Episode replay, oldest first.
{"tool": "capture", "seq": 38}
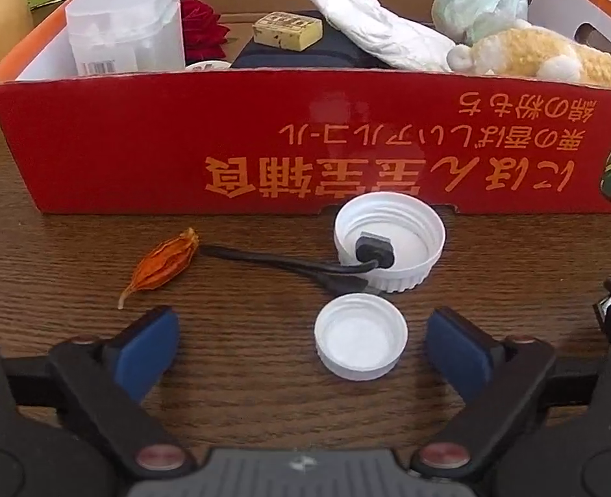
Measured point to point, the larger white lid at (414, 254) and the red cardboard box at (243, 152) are 7.4 cm apart.
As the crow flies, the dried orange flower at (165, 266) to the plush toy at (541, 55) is 17.6 cm.
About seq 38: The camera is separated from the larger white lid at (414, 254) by 17.9 cm.
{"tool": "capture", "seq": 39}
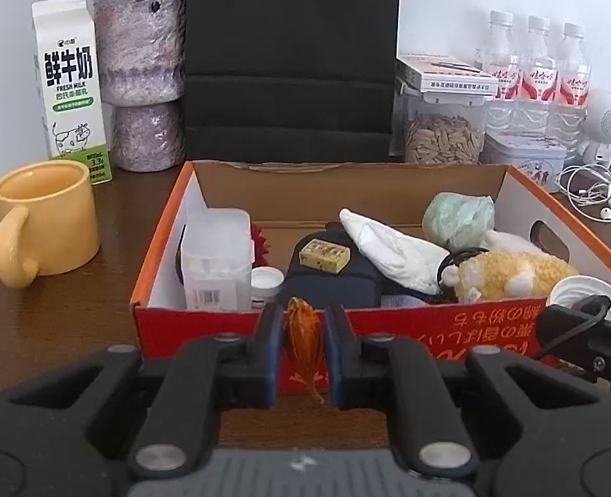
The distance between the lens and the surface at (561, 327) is 15.5 cm.
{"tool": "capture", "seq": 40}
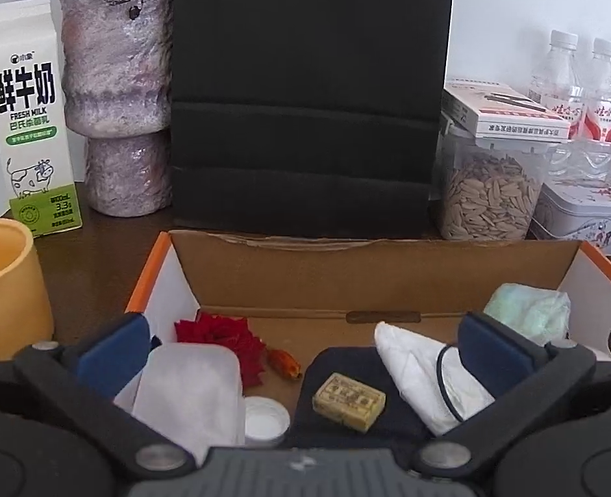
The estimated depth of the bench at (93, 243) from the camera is 44.7 cm.
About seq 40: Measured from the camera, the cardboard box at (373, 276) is 35.1 cm away.
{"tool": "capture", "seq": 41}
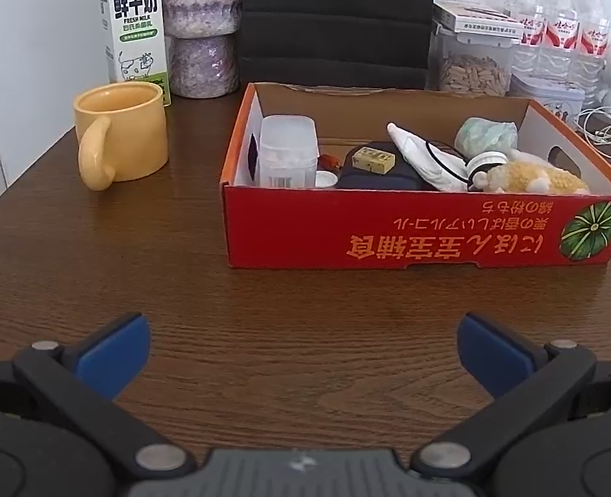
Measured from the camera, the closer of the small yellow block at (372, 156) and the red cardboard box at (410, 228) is the red cardboard box.
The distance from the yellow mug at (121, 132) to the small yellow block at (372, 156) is 23.5 cm.
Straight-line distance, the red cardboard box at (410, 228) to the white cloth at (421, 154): 10.4 cm.
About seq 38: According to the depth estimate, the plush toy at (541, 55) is 17.7 cm from the camera.
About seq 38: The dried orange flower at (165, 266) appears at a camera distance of 17.3 cm.
